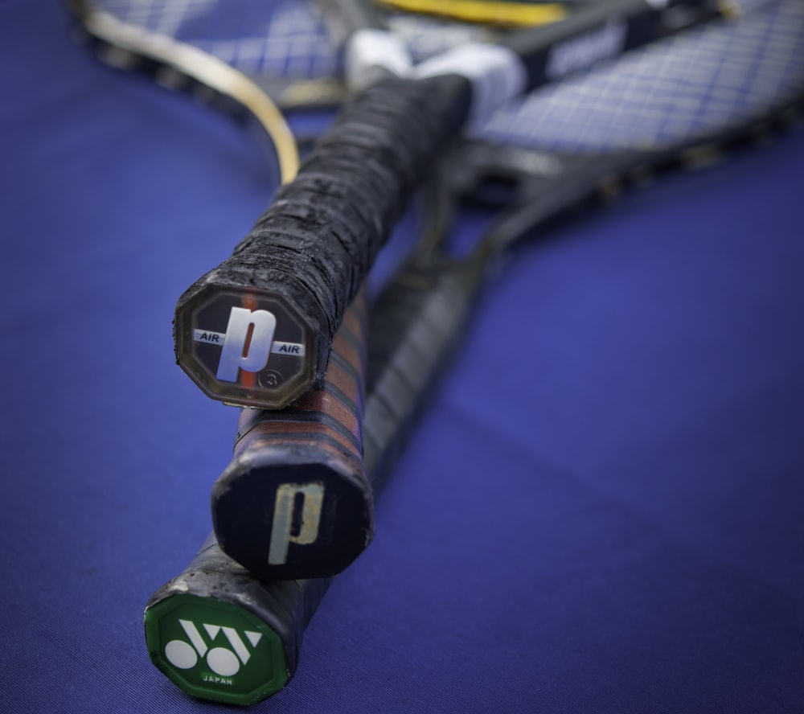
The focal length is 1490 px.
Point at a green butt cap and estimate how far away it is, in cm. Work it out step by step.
Position in the image: (215, 649)
Edges: (145, 617), (286, 683)
Size in pixels = √((286 − 145)² + (683 − 617)²) = 156 px
Actual size ≈ 3.7 cm
Depth = focal length × actual size / size in pixels = 1490 × 3.7 / 156 = 35.3 cm
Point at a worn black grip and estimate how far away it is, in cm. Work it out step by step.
Position in the image: (293, 605)
Edges: (186, 691), (473, 264)
Size in pixels = √((473 − 186)² + (691 − 264)²) = 514 px
Actual size ≈ 12.4 cm
Depth = focal length × actual size / size in pixels = 1490 × 12.4 / 514 = 35.9 cm
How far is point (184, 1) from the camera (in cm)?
72.5
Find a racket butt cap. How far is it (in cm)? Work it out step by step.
Position in the image: (294, 511)
Edges: (212, 513), (373, 510)
Size in pixels = √((373 − 212)² + (513 − 510)²) = 161 px
Actual size ≈ 3.7 cm
Depth = focal length × actual size / size in pixels = 1490 × 3.7 / 161 = 34.2 cm
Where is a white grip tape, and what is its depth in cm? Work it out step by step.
Position in the image: (481, 73)
Edges: (425, 60), (526, 85)
Size in pixels = √((526 − 425)² + (85 − 60)²) = 104 px
Actual size ≈ 3.9 cm
Depth = focal length × actual size / size in pixels = 1490 × 3.9 / 104 = 55.9 cm
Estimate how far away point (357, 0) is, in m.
0.626
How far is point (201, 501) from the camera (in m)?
0.433
